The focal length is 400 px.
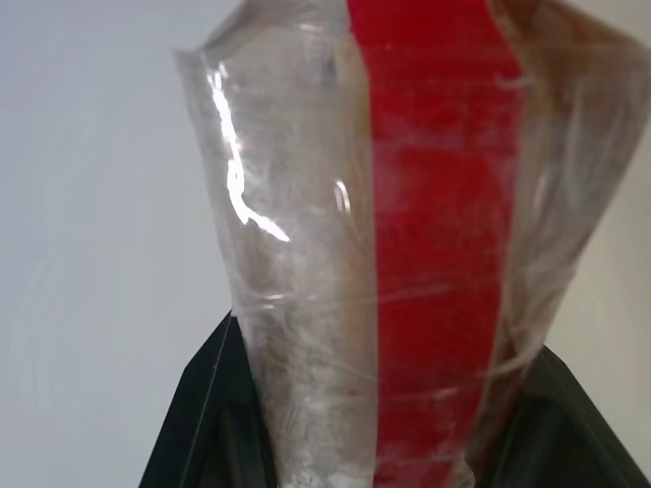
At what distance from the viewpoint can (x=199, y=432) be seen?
6.0 cm

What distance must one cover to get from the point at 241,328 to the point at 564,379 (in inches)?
2.23

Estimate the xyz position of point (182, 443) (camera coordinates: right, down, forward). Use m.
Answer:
(-0.021, 0.029, 0.059)

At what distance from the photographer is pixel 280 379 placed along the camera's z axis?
6.8 centimetres

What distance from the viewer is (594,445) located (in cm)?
6.1

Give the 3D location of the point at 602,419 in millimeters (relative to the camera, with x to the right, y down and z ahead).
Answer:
(45, 28, 65)

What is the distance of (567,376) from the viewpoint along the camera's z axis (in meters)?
0.070

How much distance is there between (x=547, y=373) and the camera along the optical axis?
0.225 ft

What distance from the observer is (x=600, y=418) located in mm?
64

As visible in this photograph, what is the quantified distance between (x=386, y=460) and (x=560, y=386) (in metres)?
0.032

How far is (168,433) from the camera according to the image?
6.0 centimetres

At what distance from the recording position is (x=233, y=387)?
0.065 metres

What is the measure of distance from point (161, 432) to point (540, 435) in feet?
0.203

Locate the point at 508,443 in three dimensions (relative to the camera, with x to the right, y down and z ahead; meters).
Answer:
(0.031, 0.034, 0.068)

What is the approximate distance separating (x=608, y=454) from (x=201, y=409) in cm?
6.2

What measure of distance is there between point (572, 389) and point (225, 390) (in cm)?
5.8

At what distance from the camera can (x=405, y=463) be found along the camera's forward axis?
0.067m
